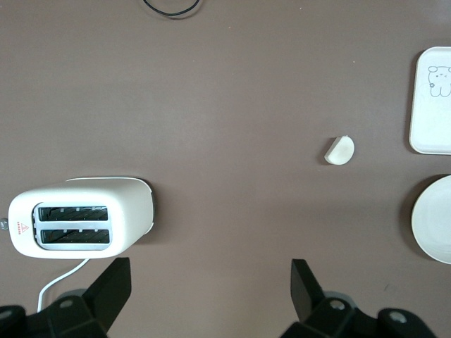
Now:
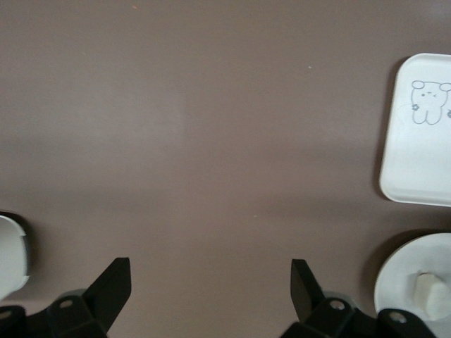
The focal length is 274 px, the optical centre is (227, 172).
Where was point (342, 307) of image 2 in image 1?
on the gripper
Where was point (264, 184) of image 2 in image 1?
[325, 146]
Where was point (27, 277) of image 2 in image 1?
[152, 224]
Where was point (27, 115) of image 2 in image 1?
[154, 107]
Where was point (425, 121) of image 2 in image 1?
[440, 94]
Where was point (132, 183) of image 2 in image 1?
[229, 151]
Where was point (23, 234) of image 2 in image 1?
[151, 191]
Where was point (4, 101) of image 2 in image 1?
[139, 98]
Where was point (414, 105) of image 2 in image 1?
[430, 84]
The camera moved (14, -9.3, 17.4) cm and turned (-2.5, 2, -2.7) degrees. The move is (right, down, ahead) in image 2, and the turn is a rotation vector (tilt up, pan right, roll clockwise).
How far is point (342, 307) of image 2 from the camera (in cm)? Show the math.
In image 1: it moves with the camera, so can't triangulate
Depth by eye ≈ 10.3 cm
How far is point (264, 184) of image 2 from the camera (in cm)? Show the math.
In image 1: (325, 146)
Lens distortion: small
Corrected for the turn = (325, 146) rotated by (2.5, -2, 2.7) degrees = (316, 139)
Disparity in x = 316 − 264 = 52 px
Pixels from centre = 316 − 227 = 89 px
Depth = (focal length × move right − pixels from centre × move ahead) ÷ disparity = (274 × 14 − 89 × 17.4) ÷ 52 = (3836 − 1548.6) ÷ 52 = 2287.4 ÷ 52 = 44.0 cm
